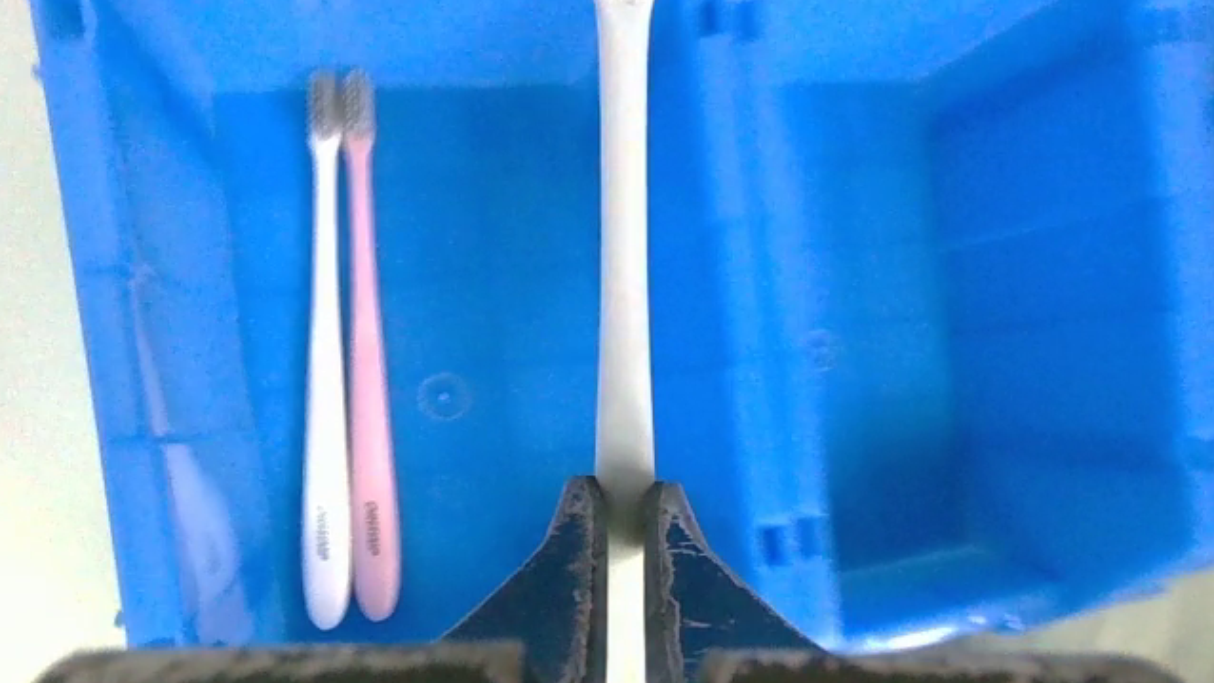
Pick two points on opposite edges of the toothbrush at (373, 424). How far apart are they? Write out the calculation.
Real span: about 18.5 cm
Edges: (364, 72), (378, 618)
Span in the image = sqrt((378 - 364)^2 + (618 - 72)^2) = 546 px
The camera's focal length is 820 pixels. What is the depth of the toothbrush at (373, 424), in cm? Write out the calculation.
Distance = focal length * real span / span in the image = 820 * 18.5 / 546 = 27.8 cm
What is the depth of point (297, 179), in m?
0.28
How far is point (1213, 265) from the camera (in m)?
0.26
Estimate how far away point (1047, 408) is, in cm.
31.1
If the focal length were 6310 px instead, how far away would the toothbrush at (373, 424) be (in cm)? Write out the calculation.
Distance = focal length * real span / span in the image = 6310 * 18.5 / 546 = 213.8 cm
